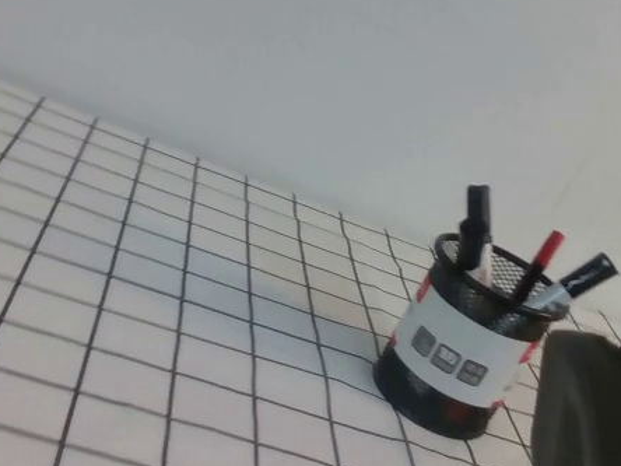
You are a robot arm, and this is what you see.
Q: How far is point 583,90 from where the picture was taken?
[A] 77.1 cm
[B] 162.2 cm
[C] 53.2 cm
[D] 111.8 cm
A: A
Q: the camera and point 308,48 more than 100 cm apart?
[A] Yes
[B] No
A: B
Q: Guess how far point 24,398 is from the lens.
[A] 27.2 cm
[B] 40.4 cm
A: B
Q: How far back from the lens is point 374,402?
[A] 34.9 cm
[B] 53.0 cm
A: B
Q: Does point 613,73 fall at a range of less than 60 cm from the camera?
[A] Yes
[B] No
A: B
